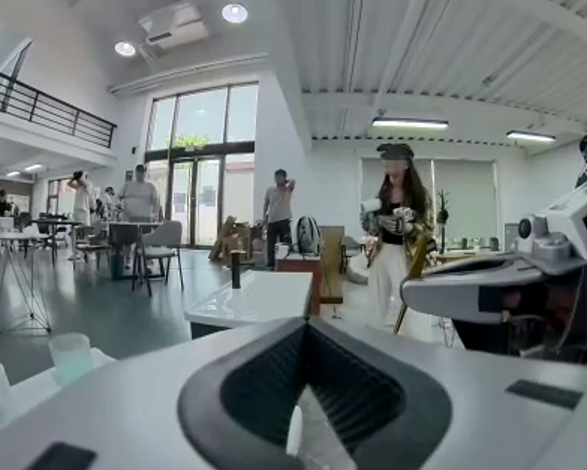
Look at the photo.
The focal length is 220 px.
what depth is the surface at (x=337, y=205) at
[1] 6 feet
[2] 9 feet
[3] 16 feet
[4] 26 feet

[3] 16 feet

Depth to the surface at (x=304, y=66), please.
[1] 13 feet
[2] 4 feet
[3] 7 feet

[3] 7 feet

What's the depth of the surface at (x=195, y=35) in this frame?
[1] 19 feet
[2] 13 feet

[2] 13 feet

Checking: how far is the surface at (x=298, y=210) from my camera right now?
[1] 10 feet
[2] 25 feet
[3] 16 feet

[3] 16 feet

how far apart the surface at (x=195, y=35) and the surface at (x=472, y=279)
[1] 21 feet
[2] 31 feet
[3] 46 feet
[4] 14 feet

[1] 21 feet

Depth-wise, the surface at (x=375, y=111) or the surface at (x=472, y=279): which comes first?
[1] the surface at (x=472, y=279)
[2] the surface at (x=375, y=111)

[1] the surface at (x=472, y=279)

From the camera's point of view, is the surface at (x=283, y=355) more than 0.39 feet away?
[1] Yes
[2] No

[2] No

